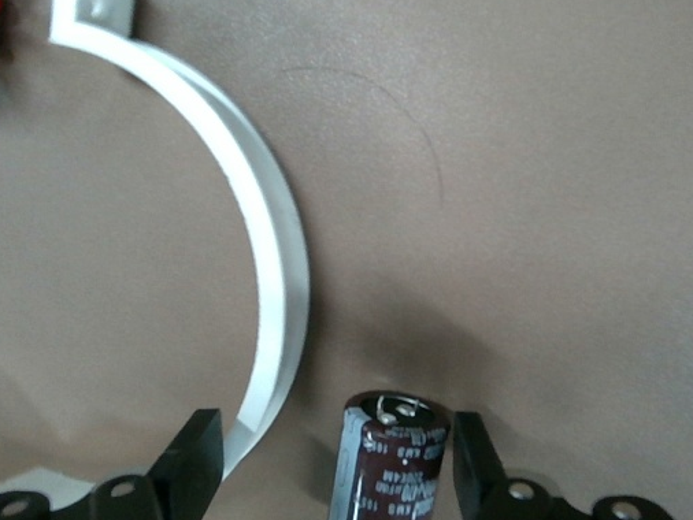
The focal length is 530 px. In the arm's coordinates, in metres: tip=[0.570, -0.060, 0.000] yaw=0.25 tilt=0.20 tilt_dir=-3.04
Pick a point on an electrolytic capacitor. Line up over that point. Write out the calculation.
Electrolytic capacitor: pixel (388, 485)
Spot straight below the gripper: (341, 442)
Gap right in the image: about 0.020 m
Gap up in the image: about 0.003 m
Image right, in the arm's axes = (cos(yaw), sin(yaw)) = (cos(0.25), sin(0.25)) = (0.969, 0.247)
Image up, in the arm's axes = (-sin(yaw), cos(yaw)) = (-0.247, 0.969)
Move = gap right * image right + gap up * image up = 0.020 * (0.969, 0.247) + 0.003 * (-0.247, 0.969) = (0.019, 0.008) m
Goal = tip + move = (0.570, -0.060) + (0.019, 0.008) = (0.589, -0.052) m
Length of the move = sqrt(0.019^2 + 0.008^2) = 0.021 m
Lined up already (within 0.02 m)? 0.021 >= 0.02, so no
